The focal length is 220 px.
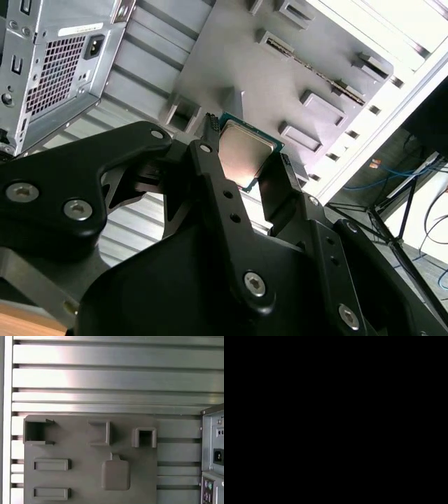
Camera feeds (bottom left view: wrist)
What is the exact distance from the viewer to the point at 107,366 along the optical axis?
1.230ft

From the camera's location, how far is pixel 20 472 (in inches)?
14.34

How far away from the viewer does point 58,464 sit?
0.345 meters

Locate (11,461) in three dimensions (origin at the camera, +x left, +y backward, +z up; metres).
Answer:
(0.169, -0.364, -0.070)

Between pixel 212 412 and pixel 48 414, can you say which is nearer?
pixel 212 412

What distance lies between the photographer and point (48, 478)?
13.83 inches

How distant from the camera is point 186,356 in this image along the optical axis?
1.229ft

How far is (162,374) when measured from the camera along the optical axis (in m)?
0.372

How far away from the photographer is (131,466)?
0.352 metres

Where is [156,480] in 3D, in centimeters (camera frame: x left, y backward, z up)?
(-7.3, -35.1, -10.1)

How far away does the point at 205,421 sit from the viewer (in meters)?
0.355

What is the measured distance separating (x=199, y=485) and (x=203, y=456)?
0.049 m

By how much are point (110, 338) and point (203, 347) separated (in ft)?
0.523

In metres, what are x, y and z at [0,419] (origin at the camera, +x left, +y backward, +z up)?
(0.187, -0.373, 0.000)

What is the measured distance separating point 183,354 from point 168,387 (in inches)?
2.42

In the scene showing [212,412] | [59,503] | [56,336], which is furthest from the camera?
[56,336]

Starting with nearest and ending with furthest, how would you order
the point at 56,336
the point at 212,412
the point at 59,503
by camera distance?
the point at 212,412, the point at 59,503, the point at 56,336

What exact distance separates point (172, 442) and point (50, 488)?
21.4 cm

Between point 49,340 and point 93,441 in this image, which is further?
point 49,340

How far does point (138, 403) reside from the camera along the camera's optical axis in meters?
0.368

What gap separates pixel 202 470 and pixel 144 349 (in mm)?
224

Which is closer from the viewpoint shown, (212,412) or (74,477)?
(212,412)
